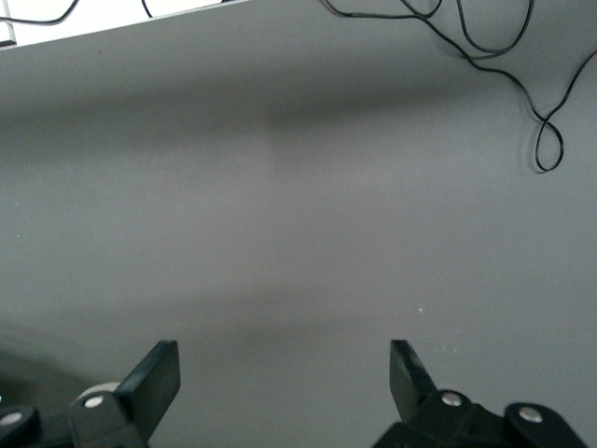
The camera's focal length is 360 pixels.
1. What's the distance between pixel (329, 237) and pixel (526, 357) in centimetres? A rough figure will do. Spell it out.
thirty-six centimetres
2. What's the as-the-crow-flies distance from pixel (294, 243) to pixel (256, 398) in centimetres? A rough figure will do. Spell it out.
twenty-seven centimetres
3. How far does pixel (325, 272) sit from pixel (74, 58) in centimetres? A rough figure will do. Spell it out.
fifty-three centimetres
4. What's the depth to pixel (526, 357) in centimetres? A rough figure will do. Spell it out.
fifty-six centimetres
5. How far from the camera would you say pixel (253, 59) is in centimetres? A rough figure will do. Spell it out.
fifty-five centimetres
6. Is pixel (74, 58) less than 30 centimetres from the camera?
no
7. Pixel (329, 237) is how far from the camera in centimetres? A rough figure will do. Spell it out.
fifty-six centimetres
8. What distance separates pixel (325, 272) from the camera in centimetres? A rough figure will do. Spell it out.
fifty-seven centimetres
